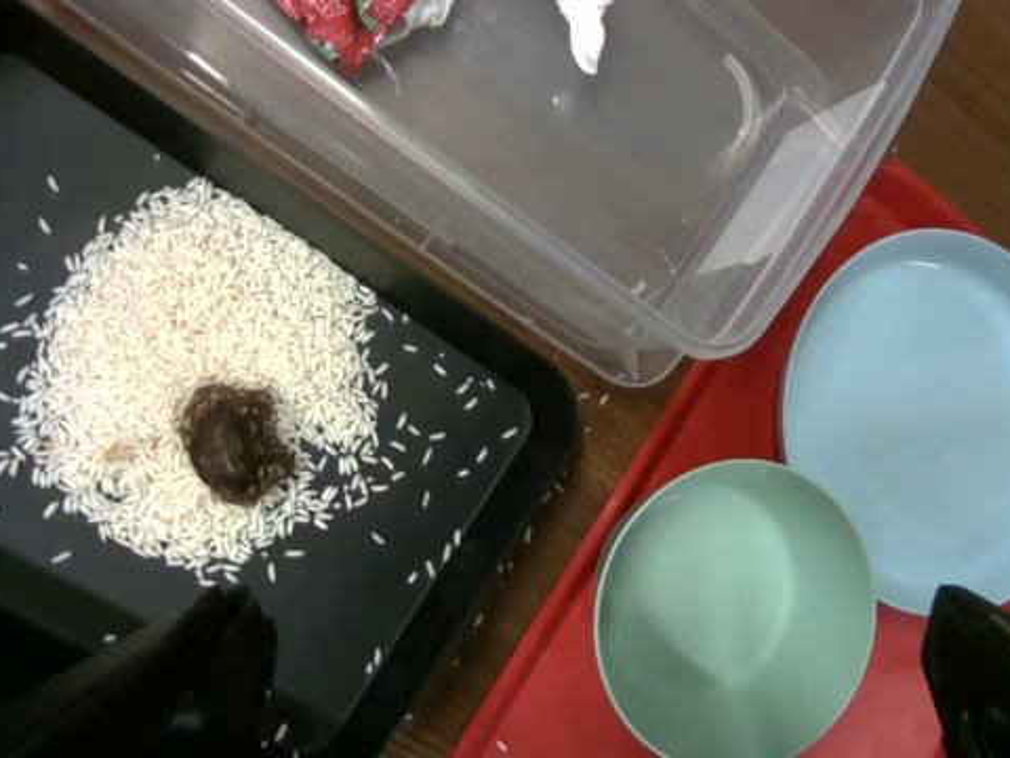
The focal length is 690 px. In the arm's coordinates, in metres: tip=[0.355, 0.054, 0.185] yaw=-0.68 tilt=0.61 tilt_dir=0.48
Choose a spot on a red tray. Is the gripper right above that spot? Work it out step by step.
Red tray: pixel (548, 714)
Going straight down, the gripper lands at: (470, 504)
Error right in the image ≈ 0.033 m
Error up in the image ≈ -0.087 m
Image right, in the arm's axes = (cos(yaw), sin(yaw)) = (cos(-0.68), sin(-0.68)) = (0.778, -0.629)
Image up, in the arm's axes = (-sin(yaw), cos(yaw)) = (0.629, 0.778)
Move = error right * image right + error up * image up = 0.033 * (0.778, -0.629) + (-0.087) * (0.629, 0.778) = (-0.029, -0.088) m
New position = tip + move = (0.355, 0.054) + (-0.029, -0.088) = (0.326, -0.034) m
Distance to move = sqrt((-0.029)^2 + (-0.088)^2) = 0.093 m
Lined up (within 0.02 m)? 0.093 >= 0.02, so no
